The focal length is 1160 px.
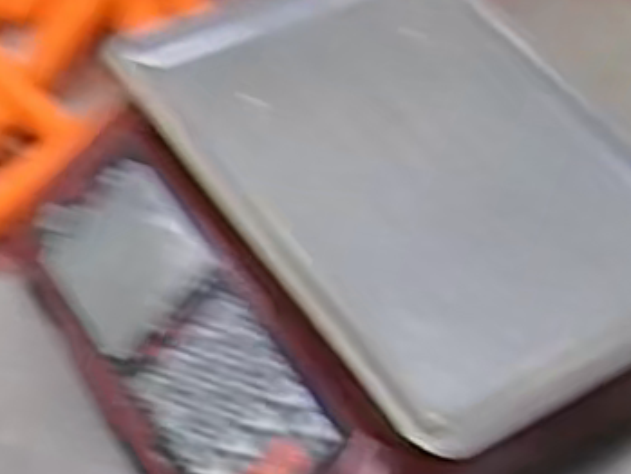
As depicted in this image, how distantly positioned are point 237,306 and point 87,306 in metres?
0.10

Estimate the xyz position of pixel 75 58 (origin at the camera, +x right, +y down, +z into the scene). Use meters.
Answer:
(-0.179, -0.131, 0.868)

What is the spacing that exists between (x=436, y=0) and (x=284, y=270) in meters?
0.24

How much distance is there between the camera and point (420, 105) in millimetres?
734

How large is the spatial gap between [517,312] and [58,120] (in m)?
0.34

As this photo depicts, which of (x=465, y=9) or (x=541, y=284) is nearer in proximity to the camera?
(x=541, y=284)

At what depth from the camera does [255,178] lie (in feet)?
2.26

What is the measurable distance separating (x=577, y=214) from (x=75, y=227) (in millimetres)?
299

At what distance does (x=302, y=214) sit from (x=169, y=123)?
0.10m

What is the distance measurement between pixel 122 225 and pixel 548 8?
1.402ft

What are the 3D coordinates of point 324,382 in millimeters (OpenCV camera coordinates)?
(5, 77, 611)

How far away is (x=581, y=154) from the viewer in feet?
2.31

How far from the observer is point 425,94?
0.74m

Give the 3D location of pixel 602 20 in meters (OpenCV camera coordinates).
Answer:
(0.223, -0.167, 0.933)

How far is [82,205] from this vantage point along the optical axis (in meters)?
0.71

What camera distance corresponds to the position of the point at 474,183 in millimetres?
698

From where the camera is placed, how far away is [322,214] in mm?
678

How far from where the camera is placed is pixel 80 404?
70.0 cm

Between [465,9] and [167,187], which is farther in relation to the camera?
[465,9]

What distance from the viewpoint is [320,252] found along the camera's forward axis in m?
0.66
